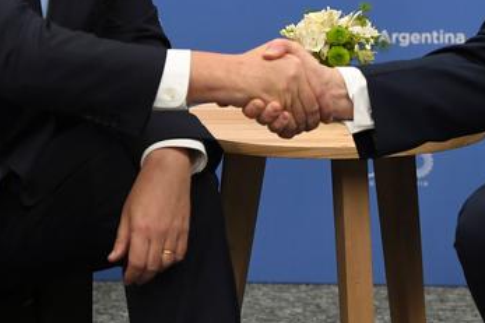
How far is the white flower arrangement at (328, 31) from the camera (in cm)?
311.9
